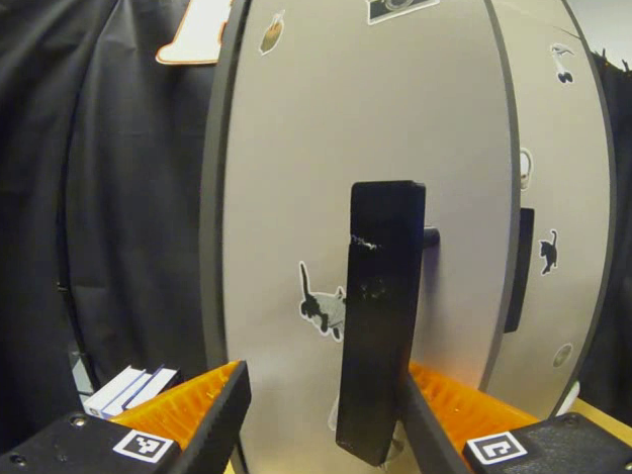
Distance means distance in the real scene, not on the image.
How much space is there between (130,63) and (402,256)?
2.584ft

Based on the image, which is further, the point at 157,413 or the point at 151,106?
the point at 151,106

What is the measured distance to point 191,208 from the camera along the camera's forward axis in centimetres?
64.2

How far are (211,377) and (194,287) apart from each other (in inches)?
23.50

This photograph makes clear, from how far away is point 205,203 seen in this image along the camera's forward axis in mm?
295

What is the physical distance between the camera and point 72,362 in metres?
0.55

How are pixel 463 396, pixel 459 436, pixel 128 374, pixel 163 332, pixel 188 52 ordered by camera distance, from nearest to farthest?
1. pixel 459 436
2. pixel 463 396
3. pixel 128 374
4. pixel 188 52
5. pixel 163 332

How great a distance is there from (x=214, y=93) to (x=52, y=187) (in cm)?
47.3

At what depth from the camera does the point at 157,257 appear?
643mm

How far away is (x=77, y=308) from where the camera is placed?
1.868 feet

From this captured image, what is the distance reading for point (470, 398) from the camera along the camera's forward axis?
0.10 metres

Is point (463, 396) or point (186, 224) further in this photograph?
point (186, 224)

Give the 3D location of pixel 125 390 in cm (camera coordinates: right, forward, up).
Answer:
(-32.0, 41.7, -29.6)

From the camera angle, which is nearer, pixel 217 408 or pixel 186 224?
pixel 217 408

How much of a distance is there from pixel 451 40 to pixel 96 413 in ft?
2.04

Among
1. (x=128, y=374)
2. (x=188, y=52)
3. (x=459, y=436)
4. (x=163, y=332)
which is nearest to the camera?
(x=459, y=436)

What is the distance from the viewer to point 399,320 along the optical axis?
114 mm

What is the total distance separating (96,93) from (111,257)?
41.4 cm

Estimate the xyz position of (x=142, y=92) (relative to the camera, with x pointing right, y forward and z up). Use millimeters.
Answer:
(-389, 574, 358)

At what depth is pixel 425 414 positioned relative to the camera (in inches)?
3.67

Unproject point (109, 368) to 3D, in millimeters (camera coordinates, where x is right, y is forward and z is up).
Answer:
(-505, 613, -369)

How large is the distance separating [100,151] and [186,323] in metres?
0.48

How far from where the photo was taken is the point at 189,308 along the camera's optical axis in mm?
675
